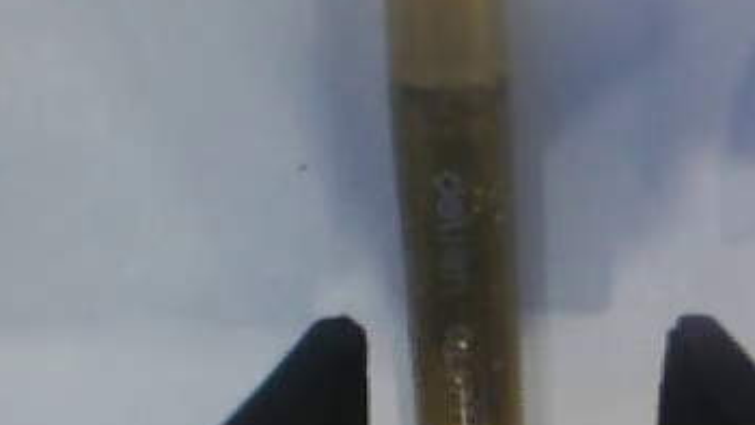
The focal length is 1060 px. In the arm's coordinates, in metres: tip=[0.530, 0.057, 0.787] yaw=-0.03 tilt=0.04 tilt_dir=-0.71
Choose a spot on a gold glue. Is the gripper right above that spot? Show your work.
Gold glue: pixel (454, 214)
Spot straight below the gripper: (514, 341)
Error right in the image ≈ -0.008 m
Error up in the image ≈ 0.018 m
Image right, in the arm's axes = (cos(yaw), sin(yaw)) = (cos(-0.03), sin(-0.03)) = (1.000, -0.030)
Image up, in the arm's axes = (-sin(yaw), cos(yaw)) = (0.030, 1.000)
Move = error right * image right + error up * image up = -0.008 * (1.000, -0.030) + 0.018 * (0.030, 1.000) = (-0.007, 0.018) m
New position = tip + move = (0.530, 0.057) + (-0.007, 0.018) = (0.523, 0.075) m
Length of the move = sqrt((-0.007)^2 + 0.018^2) = 0.019 m
Lined up (within 0.02 m)? 0.019 < 0.02, so yes
